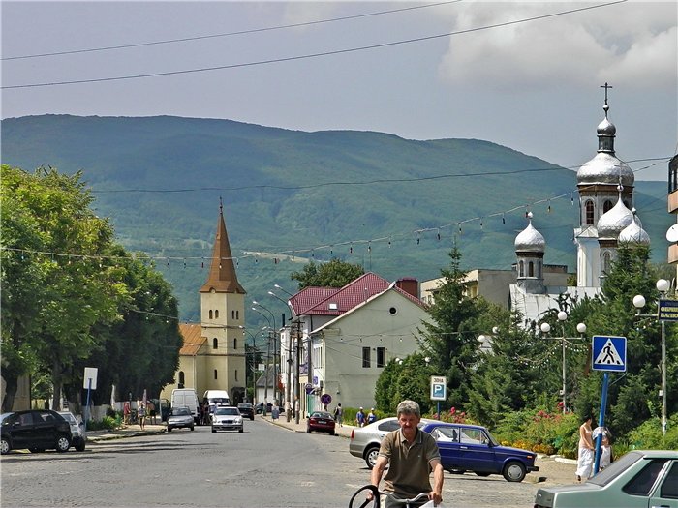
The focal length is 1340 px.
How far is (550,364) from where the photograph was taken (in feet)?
163

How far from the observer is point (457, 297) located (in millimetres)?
61406

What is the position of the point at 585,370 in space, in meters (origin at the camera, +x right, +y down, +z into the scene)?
(7.30, 3.44, 39.66)

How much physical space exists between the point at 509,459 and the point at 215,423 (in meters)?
39.1

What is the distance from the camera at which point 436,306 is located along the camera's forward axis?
202 feet

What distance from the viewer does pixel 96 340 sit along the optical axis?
65125mm

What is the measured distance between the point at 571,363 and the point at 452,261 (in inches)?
711

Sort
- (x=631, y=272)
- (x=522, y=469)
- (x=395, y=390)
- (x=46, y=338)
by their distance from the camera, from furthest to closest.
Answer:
(x=395, y=390) → (x=46, y=338) → (x=631, y=272) → (x=522, y=469)

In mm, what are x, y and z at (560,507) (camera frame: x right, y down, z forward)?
(2385, 2735, 14438)

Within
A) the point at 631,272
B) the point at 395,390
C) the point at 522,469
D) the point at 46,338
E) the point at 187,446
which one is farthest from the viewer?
the point at 395,390

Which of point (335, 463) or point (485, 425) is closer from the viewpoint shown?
point (335, 463)

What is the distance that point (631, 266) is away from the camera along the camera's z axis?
3828 centimetres

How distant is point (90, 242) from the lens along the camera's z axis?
6362cm

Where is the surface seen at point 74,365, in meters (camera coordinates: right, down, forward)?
(-13.72, 5.77, 69.38)

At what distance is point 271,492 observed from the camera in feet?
77.8

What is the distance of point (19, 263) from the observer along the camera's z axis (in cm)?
4747

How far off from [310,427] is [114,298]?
13.2 m

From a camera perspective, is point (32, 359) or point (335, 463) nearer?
point (335, 463)

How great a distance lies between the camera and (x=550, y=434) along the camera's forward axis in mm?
41906

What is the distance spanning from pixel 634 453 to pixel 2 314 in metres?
35.3

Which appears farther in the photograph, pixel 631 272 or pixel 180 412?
pixel 180 412

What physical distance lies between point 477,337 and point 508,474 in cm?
2756

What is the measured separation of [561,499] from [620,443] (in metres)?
21.8
